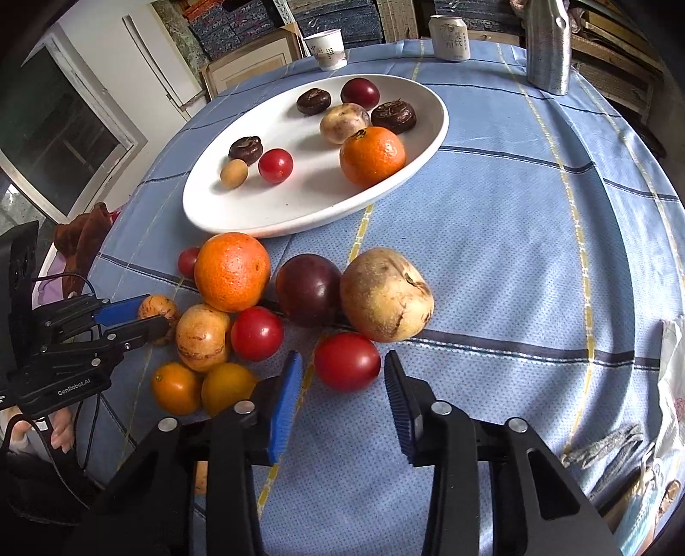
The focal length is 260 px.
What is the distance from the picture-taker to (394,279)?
11.1 cm

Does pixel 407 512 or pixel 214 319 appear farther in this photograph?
pixel 214 319

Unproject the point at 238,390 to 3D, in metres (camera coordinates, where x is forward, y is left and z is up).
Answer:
(0.119, 0.053, -0.050)

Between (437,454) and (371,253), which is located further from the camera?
(371,253)

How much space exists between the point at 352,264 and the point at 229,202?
0.536 ft

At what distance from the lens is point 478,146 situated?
0.183 metres

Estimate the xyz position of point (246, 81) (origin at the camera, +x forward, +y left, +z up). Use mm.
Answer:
(501, 261, 561)

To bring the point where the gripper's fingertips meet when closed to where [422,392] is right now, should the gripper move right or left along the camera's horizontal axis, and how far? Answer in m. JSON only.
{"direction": "right", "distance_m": 0.027}

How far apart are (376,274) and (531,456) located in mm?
93

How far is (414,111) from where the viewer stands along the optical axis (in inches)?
7.46

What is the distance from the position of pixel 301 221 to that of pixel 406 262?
6.2 centimetres

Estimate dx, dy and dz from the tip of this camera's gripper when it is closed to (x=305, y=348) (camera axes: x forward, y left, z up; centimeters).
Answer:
(2.1, 2.4, 0.3)

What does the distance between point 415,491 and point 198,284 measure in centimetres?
16.0

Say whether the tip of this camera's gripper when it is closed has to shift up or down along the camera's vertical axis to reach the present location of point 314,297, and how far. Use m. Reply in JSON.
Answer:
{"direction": "up", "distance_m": 0.034}

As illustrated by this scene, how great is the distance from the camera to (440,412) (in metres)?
0.075

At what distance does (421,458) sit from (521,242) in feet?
0.465

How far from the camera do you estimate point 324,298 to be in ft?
0.422

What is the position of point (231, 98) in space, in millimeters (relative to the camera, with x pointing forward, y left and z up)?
(465, 271, 467)

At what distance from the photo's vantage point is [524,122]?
0.184m

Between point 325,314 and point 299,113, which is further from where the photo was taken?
point 299,113

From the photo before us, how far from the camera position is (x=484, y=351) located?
0.121 meters

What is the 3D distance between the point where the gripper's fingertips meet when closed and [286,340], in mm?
46

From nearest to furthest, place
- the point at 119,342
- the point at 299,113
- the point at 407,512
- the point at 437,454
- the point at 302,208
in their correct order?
the point at 437,454, the point at 407,512, the point at 119,342, the point at 302,208, the point at 299,113

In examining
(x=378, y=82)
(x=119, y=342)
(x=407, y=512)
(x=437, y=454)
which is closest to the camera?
(x=437, y=454)

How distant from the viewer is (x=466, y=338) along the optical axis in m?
0.127

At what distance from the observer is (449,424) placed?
68 mm
